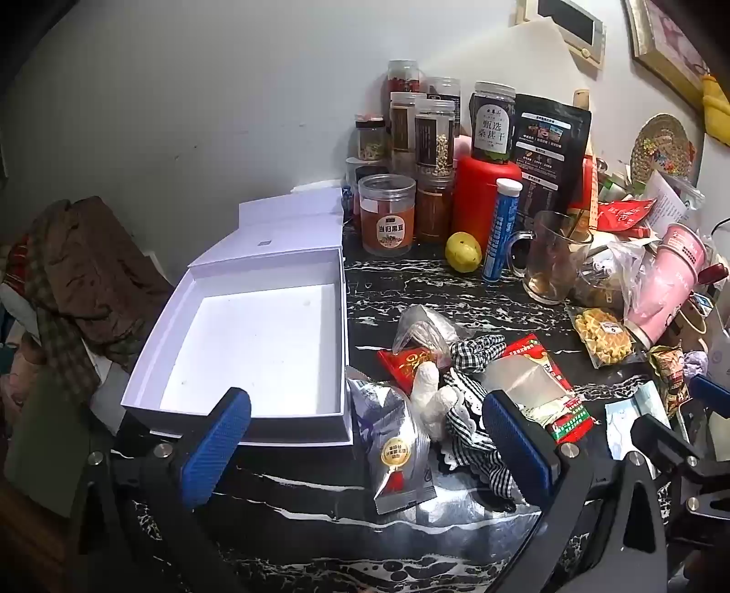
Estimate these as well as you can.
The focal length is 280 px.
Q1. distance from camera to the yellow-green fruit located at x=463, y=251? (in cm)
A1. The camera is 35.8 cm from the yellow-green fruit located at x=463, y=251.

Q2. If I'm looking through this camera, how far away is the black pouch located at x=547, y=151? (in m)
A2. About 0.306 m from the camera.

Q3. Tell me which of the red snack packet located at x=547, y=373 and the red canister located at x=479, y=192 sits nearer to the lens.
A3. The red snack packet sits closer.

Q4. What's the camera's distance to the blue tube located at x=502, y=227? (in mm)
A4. I'd estimate 314 mm.

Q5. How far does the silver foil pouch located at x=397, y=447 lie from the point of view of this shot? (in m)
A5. Around 0.175 m.

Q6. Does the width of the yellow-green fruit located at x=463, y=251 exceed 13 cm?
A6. No

